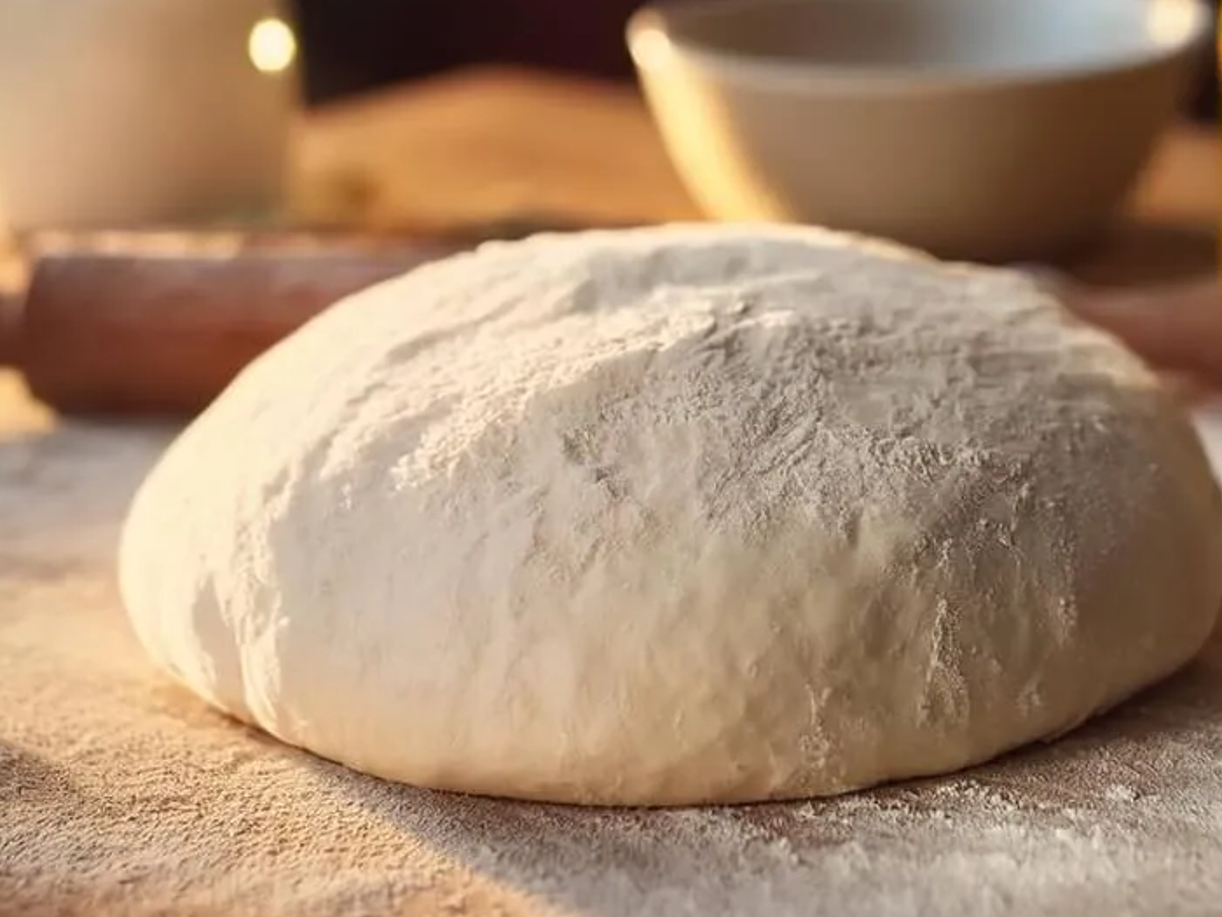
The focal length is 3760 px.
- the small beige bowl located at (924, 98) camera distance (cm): 108
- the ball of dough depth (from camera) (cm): 81
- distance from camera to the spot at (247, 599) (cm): 83
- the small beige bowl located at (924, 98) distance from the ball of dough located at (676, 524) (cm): 29
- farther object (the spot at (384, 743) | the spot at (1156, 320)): spot at (1156, 320)
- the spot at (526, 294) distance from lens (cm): 88
